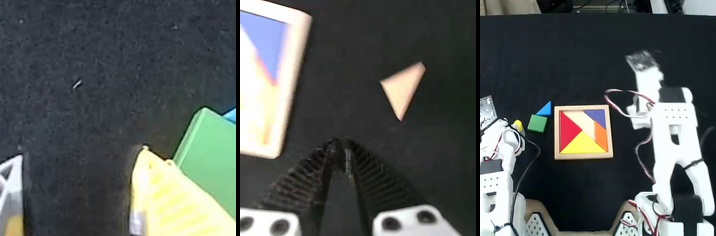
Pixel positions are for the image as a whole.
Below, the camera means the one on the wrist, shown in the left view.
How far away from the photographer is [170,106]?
17.7 centimetres

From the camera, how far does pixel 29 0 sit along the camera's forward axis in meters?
0.176

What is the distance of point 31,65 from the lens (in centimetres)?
17.0

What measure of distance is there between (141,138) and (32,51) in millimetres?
43

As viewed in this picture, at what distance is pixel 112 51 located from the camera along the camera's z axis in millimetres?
177

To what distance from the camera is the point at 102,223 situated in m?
0.163

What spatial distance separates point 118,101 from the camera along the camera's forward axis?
0.569 feet

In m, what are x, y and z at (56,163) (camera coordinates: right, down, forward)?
(-0.018, 0.014, 0.164)

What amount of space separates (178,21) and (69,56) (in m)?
0.039

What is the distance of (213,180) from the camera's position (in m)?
0.163

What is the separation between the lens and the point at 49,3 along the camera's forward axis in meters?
0.177

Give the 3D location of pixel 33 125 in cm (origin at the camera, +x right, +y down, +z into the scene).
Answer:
(-2.5, 0.2, 16.5)

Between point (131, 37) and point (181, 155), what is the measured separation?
4.3 cm

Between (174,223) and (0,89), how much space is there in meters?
0.075

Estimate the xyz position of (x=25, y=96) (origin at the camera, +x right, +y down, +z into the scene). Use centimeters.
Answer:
(-2.8, -0.6, 16.7)

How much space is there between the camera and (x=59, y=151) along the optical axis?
165 mm
